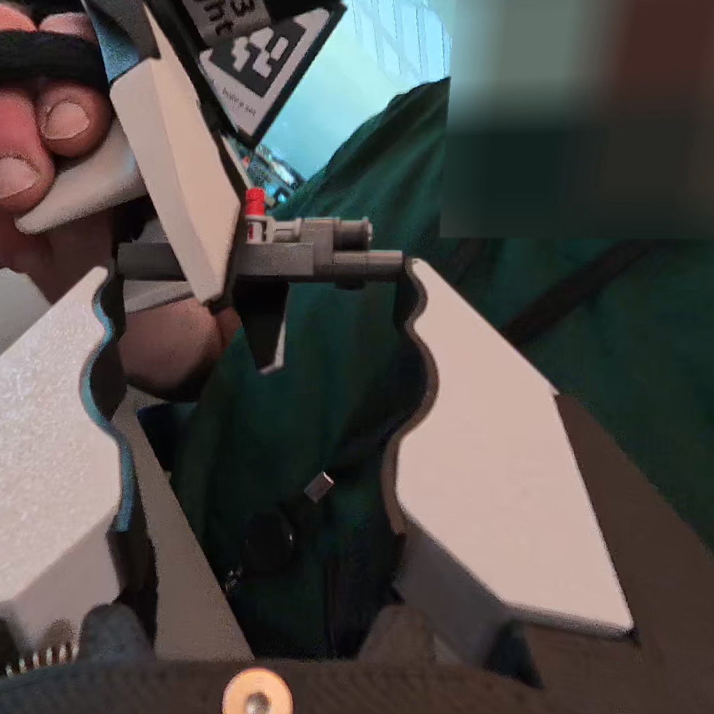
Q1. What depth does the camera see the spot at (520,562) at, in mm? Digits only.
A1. 71

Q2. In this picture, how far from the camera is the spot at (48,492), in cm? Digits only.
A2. 6.8

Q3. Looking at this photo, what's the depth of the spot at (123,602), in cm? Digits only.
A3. 23.5

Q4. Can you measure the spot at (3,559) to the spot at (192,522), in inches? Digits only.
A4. 11.3

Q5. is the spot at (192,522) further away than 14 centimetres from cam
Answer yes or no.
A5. yes

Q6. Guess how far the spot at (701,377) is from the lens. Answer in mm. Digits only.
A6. 283

